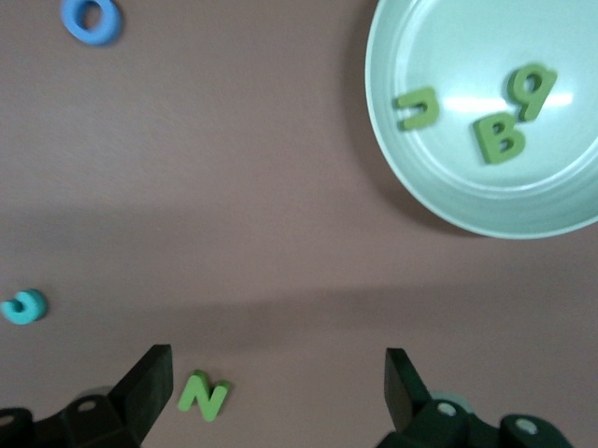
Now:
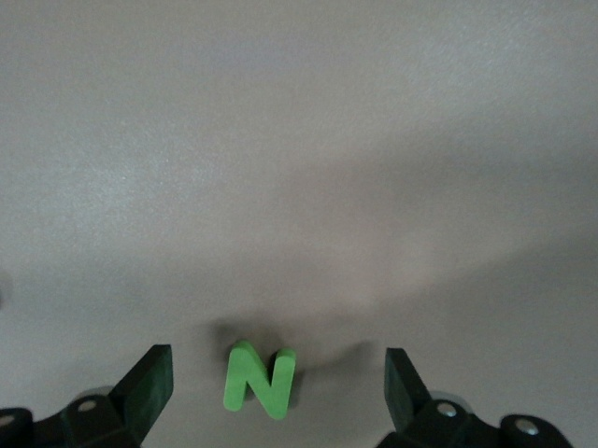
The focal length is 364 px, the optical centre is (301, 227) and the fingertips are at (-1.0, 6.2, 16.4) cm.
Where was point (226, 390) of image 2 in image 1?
[182, 398]
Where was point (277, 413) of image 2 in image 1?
[209, 417]
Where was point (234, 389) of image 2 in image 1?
[187, 398]
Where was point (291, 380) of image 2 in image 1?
[222, 400]
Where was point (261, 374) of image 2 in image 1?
[205, 393]
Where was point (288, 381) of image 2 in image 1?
[220, 400]
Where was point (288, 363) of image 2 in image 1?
[223, 390]
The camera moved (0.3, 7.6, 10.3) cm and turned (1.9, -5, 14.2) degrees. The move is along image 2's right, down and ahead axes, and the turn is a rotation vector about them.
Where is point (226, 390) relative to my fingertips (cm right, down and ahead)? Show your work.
Same point in image 1: (182, 398)
Lens distortion: small
Corrected for the turn = (182, 398) rotated by (-1.9, 5, -14.2) degrees = (261, 430)
Parallax in y = 430 − 390 = 40 px
Pixels from centre = 430 − 227 = 203 px
Depth = (focal length × move down − pixels from centre × move ahead) / parallax = (364 × 7.6 − 203 × 10.3) / 40 = (2766.4 − 2090.9) / 40 = 675.5 / 40 = 16.9 cm
Right of the camera = (x − centre x) × depth / focal length = (226 − 301) × 16.9 / 364 = -3.5 cm
Down from the camera = (y − centre y) × depth / focal length = (390 − 227) × 16.9 / 364 = 7.6 cm
From the fingertips = (right, down, depth) − fingertips = (-3.5, 7.6, 16.9) − (-1.0, 6.2, 16.4) = (-2.5, 1.4, 0.5) cm
Between the fingers? maybe
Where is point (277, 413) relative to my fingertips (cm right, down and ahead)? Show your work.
Same point in image 1: (209, 417)
Lens distortion: small, but there's too little parallax to triangulate reliably
Estimated depth ≈ 16.1 cm
Right of the camera = (x − centre x) × depth / focal length = (277 − 301) × 16.1 / 364 = -1.1 cm
Down from the camera = (y − centre y) × depth / focal length = (413 − 227) × 16.1 / 364 = 8.2 cm
From the fingertips = (right, down, depth) − fingertips = (-1.1, 8.2, 16.1) − (-1.0, 6.2, 16.4) = (-0.1, 2.0, -0.3) cm
Between the fingers? no
